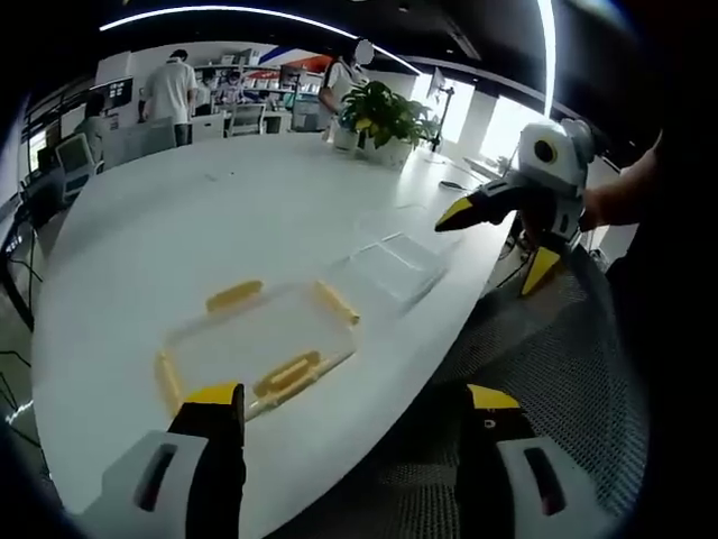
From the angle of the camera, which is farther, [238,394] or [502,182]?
[502,182]

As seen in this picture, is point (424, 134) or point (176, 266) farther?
point (424, 134)

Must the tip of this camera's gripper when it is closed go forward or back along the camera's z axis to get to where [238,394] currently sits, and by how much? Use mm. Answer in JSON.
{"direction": "back", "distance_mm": 34}

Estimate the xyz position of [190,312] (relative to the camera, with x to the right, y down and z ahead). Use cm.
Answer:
(-17.6, 3.7, 20.6)

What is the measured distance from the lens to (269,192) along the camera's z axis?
451mm

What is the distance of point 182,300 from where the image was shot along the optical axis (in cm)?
21.3

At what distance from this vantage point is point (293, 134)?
1.073 metres

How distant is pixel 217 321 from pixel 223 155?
69.0cm

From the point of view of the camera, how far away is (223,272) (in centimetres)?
26.0

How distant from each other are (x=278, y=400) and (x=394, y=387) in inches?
4.07

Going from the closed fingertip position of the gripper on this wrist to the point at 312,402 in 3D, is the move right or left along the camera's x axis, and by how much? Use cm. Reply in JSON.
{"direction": "left", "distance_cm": 3.3}

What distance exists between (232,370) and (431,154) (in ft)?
5.987

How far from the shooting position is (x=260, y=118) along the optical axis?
248.8cm

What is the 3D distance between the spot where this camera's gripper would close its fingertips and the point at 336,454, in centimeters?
8.9

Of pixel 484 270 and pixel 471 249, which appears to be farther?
pixel 471 249

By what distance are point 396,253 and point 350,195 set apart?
0.216 metres

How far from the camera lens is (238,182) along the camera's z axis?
0.472 m

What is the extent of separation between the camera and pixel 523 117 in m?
3.213

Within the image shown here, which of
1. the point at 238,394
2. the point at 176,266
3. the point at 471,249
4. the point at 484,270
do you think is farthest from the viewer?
the point at 471,249

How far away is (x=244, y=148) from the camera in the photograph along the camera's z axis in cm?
72.2

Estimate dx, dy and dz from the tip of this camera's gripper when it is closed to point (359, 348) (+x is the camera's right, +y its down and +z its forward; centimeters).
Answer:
(0.6, 2.0, 10.3)

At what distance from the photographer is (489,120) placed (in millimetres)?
3682

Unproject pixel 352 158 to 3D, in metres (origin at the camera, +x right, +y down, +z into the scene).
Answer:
(-0.012, -0.441, 0.811)

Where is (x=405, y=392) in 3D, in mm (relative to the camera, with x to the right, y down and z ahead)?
(46, 107, 200)

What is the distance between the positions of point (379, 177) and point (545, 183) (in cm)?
56.1

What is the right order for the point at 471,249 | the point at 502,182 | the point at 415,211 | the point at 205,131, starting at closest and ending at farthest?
the point at 502,182 → the point at 471,249 → the point at 415,211 → the point at 205,131

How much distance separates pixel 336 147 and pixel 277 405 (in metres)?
1.026
